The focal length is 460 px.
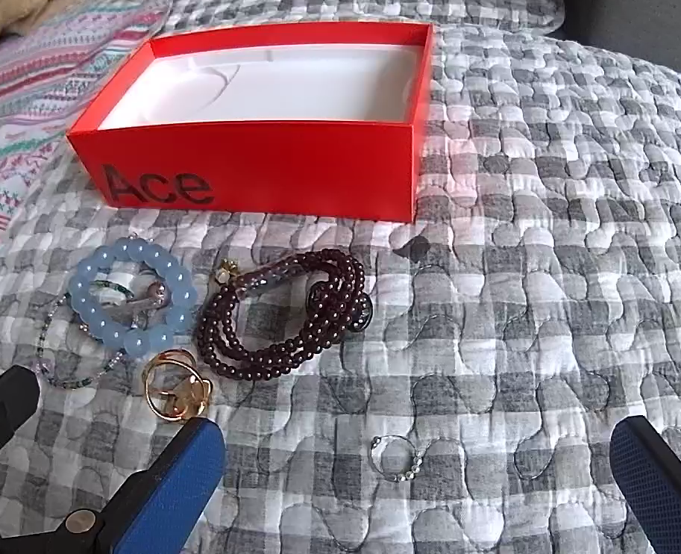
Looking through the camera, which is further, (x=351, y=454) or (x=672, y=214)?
(x=672, y=214)

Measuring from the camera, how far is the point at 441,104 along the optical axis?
265 millimetres

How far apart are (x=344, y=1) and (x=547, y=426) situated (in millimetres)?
423

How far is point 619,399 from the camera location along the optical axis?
5.96 inches

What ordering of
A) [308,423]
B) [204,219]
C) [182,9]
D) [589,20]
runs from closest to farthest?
[308,423] < [204,219] < [589,20] < [182,9]

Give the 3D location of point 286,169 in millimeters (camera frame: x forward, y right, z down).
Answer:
(199, -25, -47)

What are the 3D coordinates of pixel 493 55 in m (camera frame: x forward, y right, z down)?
(0.293, 0.105, -0.163)

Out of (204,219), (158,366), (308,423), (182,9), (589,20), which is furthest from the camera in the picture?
(182,9)

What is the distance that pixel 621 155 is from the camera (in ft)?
0.734

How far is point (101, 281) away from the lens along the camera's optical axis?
0.215 meters

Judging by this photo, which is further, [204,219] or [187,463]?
[204,219]

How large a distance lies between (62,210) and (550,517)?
31.1 cm

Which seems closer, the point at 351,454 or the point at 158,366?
the point at 351,454

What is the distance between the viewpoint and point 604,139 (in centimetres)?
23.4

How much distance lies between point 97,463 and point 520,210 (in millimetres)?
227

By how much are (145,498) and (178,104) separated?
0.730 feet

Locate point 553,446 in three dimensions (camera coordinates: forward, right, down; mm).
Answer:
(147, 76, 63)

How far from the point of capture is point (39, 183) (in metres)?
0.287

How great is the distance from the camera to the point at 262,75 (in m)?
0.239

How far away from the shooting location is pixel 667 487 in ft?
0.214

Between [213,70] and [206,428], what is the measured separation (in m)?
0.221

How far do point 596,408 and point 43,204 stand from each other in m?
0.342

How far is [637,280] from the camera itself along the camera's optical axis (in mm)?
182
